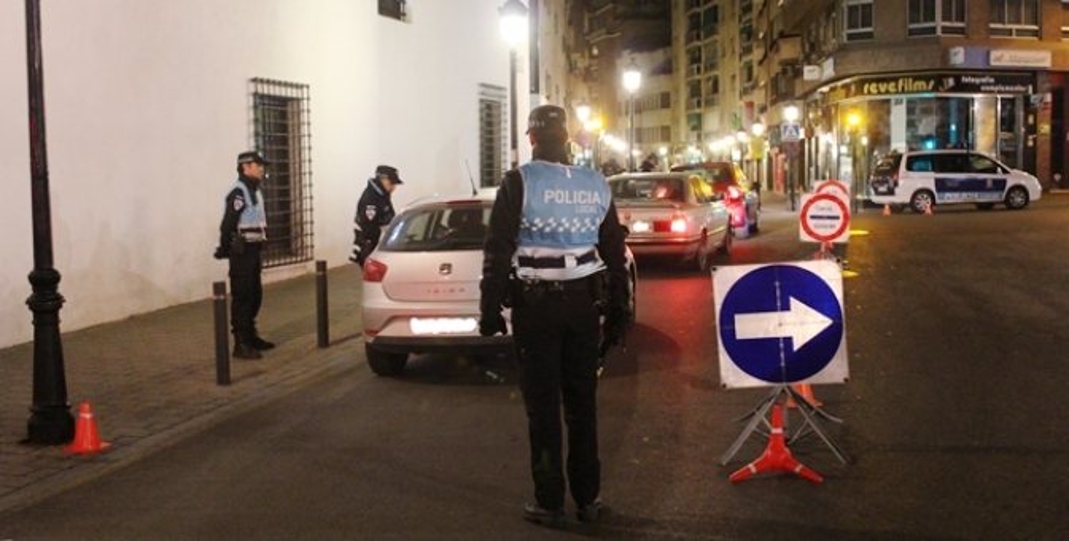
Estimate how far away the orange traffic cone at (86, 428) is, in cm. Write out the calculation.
Edge pixels: (86, 401), (86, 454)
True span ≈ 31.8 cm
Apparent span = 454 − 401 = 53 px
Focal length ≈ 1220 px
Distance = focal length × true span / apparent span = 1220 × 31.8 / 53 = 732.0 cm
